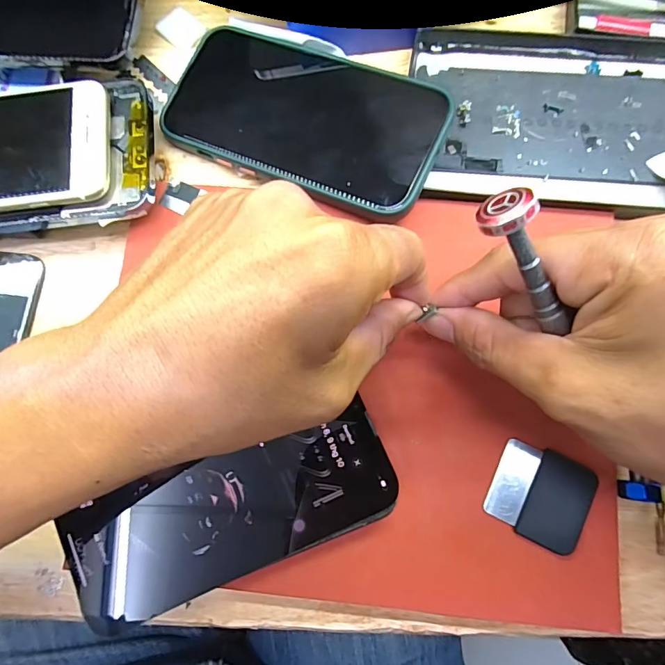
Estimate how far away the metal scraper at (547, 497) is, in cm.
19.2
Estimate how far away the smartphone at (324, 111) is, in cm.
22.1
